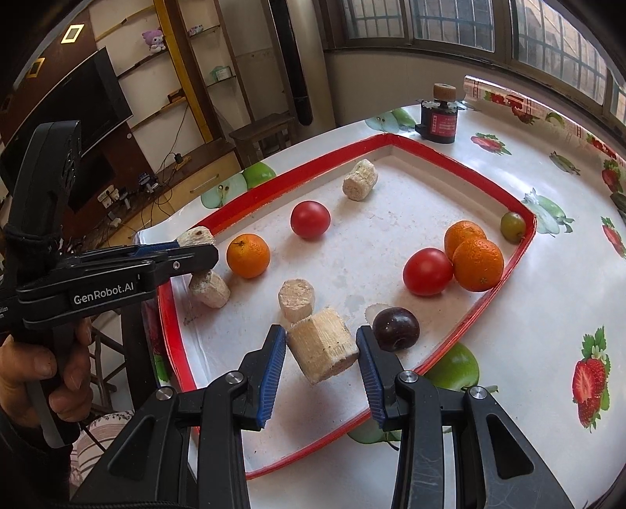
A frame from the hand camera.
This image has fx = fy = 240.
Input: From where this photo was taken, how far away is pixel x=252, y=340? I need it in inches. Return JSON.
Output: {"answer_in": 6.2}
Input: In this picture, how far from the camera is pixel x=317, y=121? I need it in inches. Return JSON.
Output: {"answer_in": 66.1}
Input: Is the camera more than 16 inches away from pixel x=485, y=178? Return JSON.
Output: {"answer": false}
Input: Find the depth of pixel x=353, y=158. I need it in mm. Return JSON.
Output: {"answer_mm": 256}
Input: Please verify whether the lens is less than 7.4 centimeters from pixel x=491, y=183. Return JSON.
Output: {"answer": false}
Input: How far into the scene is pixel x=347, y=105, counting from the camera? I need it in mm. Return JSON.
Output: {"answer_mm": 1678}
